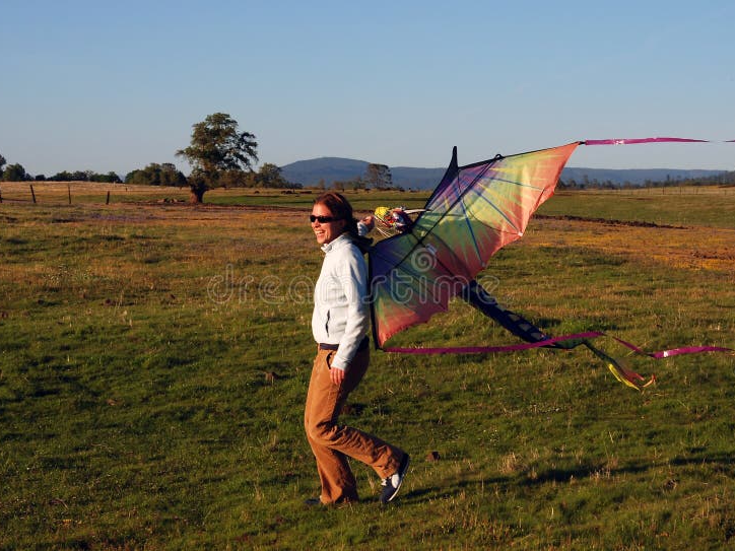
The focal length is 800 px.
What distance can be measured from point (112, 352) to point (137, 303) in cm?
501

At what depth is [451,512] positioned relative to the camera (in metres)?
6.51

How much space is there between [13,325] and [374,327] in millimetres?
10892

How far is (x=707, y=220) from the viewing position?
60.5 meters

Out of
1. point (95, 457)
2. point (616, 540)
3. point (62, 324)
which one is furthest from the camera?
point (62, 324)

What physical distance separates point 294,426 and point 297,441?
619mm

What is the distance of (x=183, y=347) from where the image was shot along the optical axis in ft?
44.9

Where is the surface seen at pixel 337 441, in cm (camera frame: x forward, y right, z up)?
(646, -24, -134)

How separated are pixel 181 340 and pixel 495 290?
882 centimetres

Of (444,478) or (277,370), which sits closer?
(444,478)

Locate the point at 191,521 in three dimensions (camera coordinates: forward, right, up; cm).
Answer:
(691, -152, -212)

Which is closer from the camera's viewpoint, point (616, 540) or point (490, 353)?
point (616, 540)

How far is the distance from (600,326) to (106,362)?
8.74 m

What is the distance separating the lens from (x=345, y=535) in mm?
6225

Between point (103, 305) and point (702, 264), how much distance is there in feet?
62.5

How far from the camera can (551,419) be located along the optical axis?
10052 millimetres

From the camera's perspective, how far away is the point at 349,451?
21.3ft

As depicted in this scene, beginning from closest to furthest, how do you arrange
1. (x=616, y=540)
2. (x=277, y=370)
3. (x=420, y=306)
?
(x=616, y=540) → (x=420, y=306) → (x=277, y=370)

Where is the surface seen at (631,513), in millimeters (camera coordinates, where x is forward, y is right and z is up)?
(6300, 2068, -1866)

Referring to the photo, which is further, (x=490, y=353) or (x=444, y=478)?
(x=490, y=353)

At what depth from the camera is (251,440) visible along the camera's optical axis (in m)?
9.59

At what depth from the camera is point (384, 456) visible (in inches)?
259

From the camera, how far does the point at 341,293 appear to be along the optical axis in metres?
6.19
